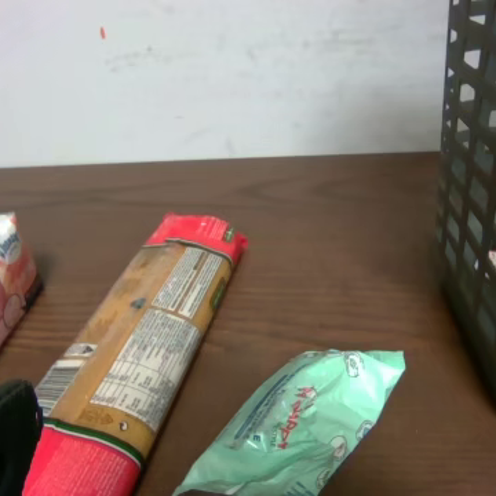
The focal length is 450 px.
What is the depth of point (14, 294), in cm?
35.2
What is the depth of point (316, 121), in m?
0.58
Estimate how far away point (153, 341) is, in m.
0.30
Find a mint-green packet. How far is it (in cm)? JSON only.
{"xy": [303, 420], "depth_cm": 22.4}
